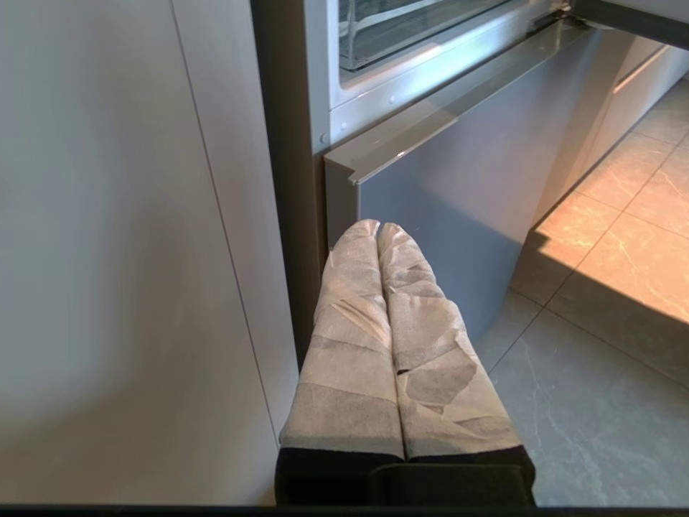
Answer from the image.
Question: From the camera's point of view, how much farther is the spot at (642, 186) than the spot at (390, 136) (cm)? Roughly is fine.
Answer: 120 cm.

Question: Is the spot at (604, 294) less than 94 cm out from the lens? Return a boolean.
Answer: False

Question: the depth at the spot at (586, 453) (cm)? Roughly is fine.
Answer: 103 cm.

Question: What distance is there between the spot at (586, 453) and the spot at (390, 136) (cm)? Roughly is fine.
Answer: 91 cm.

